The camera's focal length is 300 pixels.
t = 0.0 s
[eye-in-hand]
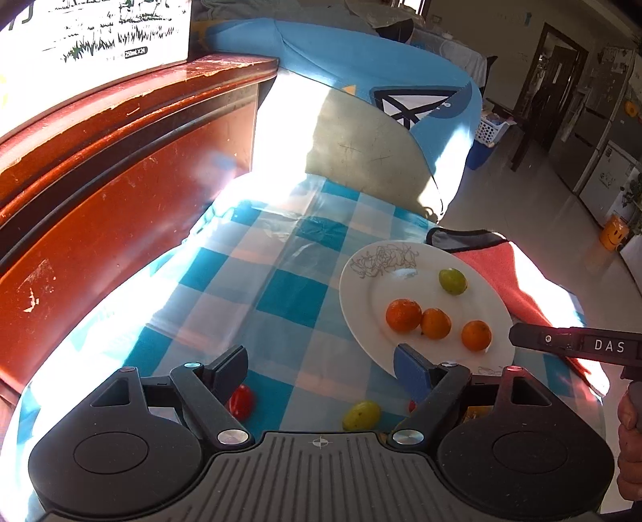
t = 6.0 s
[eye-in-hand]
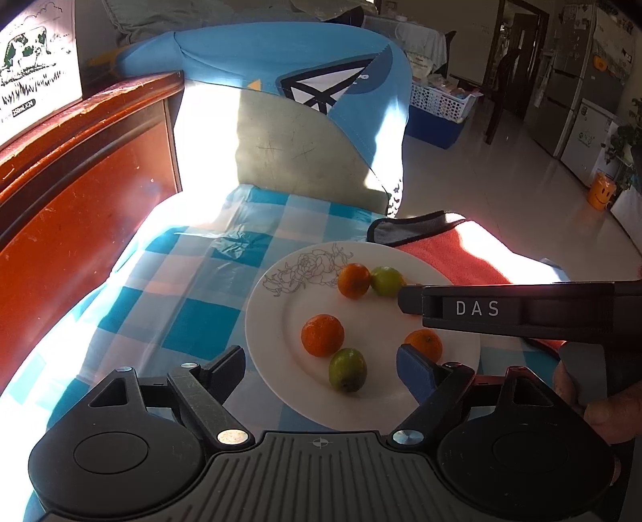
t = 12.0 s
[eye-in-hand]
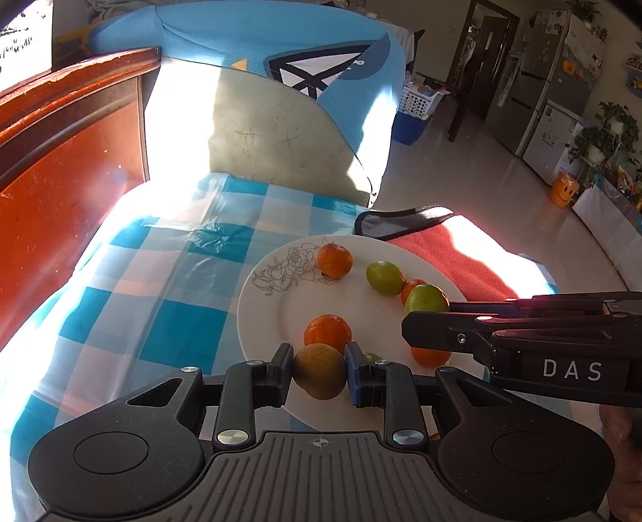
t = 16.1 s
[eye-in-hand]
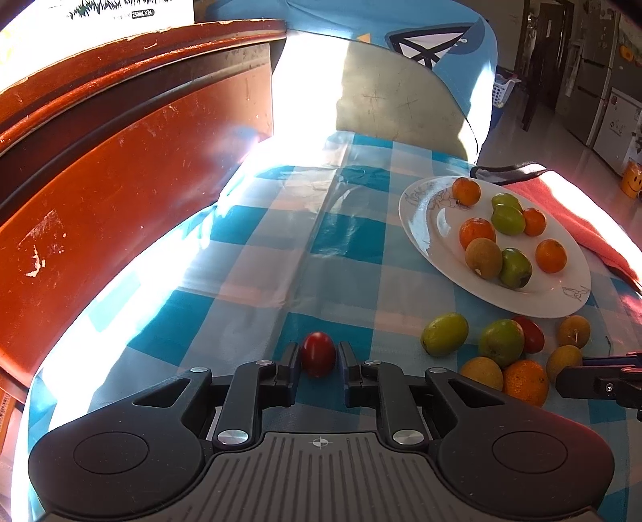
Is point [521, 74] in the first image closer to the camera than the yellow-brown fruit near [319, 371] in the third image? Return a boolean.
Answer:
false
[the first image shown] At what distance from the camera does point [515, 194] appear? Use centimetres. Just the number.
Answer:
154.2
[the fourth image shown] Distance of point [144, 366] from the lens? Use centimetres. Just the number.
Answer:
16.0
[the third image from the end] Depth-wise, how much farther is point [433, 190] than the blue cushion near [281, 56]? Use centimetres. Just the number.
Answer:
90.8
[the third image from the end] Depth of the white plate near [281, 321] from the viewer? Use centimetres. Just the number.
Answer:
24.7
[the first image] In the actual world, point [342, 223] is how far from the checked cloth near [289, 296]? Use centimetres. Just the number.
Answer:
14.7
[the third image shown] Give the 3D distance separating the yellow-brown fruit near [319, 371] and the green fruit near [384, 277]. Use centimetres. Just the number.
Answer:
13.5
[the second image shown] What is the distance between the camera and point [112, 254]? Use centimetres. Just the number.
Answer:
28.7
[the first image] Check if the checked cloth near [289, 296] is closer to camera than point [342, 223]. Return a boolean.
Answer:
true
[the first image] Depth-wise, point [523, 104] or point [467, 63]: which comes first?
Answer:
point [467, 63]
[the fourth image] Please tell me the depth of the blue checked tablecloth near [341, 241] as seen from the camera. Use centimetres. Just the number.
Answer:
23.9
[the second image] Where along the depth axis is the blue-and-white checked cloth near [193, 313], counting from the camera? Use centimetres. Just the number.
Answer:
25.0
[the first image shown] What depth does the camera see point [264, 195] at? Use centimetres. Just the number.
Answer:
39.3
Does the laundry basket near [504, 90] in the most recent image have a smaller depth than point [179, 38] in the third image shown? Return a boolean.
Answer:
false
